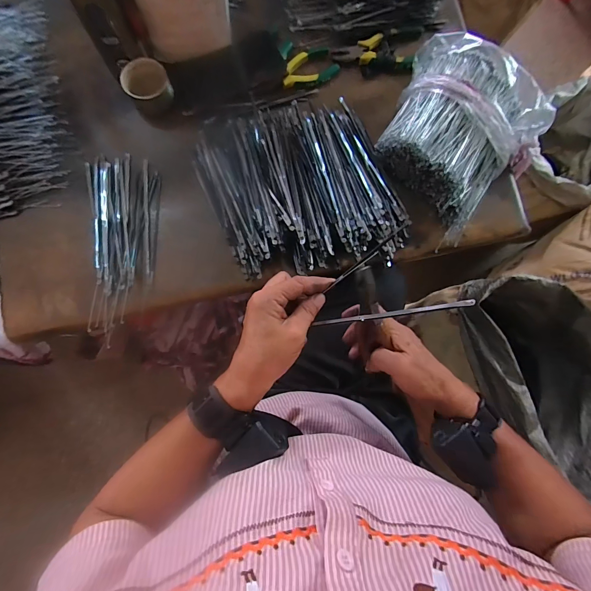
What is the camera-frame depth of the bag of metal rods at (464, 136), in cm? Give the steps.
Opposite edges: (509, 53), (404, 186)
Actual size parallel to the image plane ≈ 24.5 cm
Size in pixels = sqrt((509 - 404)^2 + (186 - 53)^2) = 169 px
Focal length ≈ 330 px
Depth = focal length * actual size / size in pixels = 330 * 24.5 / 169 = 47.8 cm
